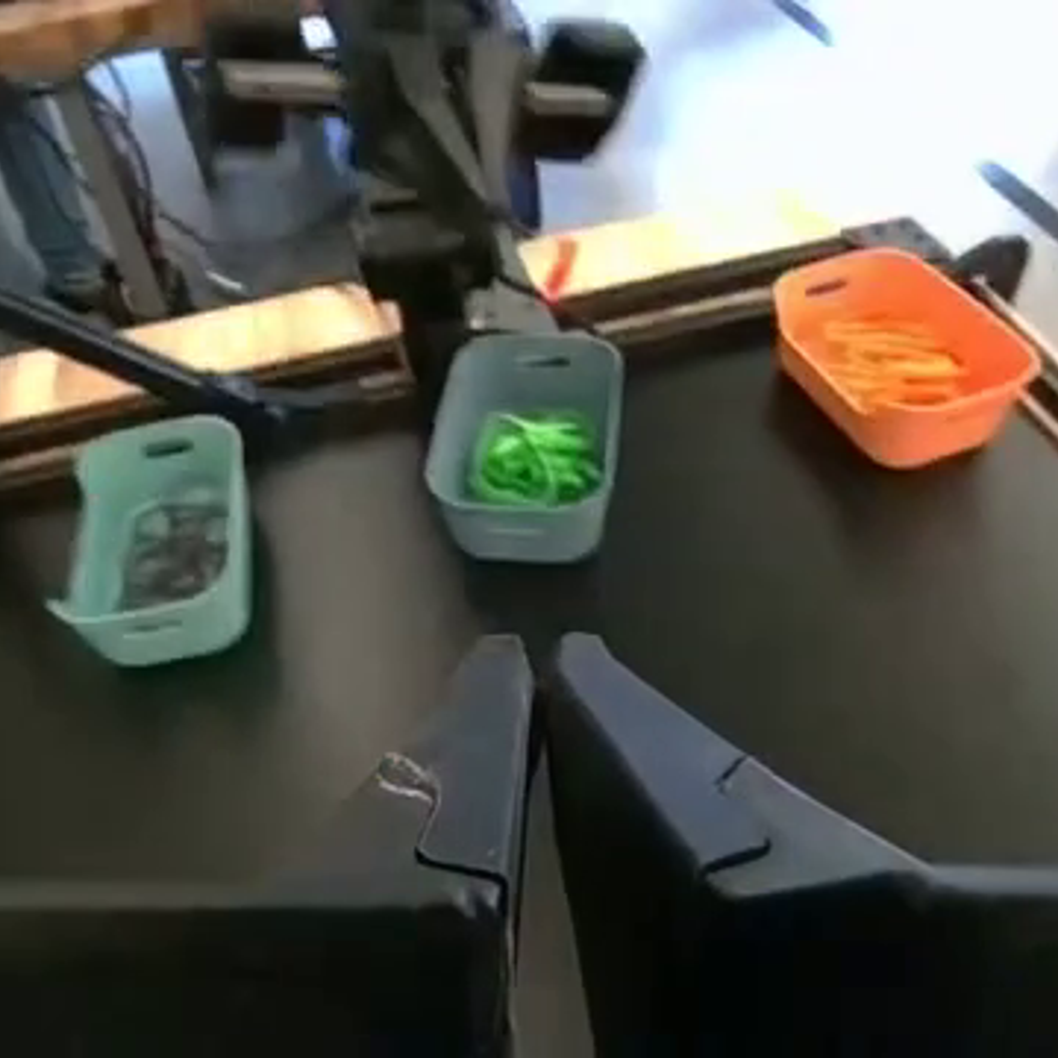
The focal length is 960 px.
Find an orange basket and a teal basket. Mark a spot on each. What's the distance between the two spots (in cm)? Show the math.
Orange basket: pixel (871, 283), depth ≈ 65.8 cm
Teal basket: pixel (160, 471), depth ≈ 62.2 cm
Offset across the image ≈ 49.5 cm
Depth offset = 65.8 − 62.2 = 3.6 cm
Distance = √(offset across the image² + depth offset²) = √(49.5² + 3.6²) = 49.6 cm
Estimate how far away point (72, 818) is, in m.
0.499
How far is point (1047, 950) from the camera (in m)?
0.035
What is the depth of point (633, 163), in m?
2.608
